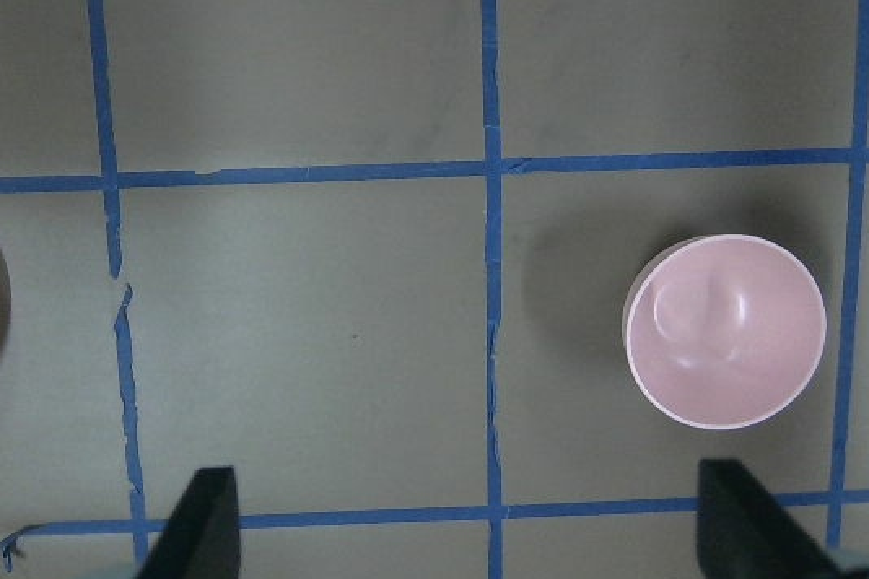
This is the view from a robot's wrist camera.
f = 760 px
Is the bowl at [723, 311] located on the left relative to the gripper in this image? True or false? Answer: False
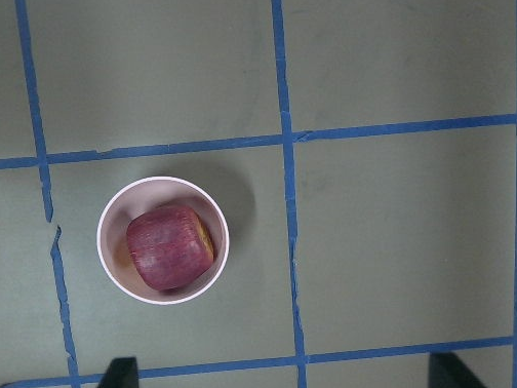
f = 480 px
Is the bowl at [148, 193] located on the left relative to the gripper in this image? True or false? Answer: True
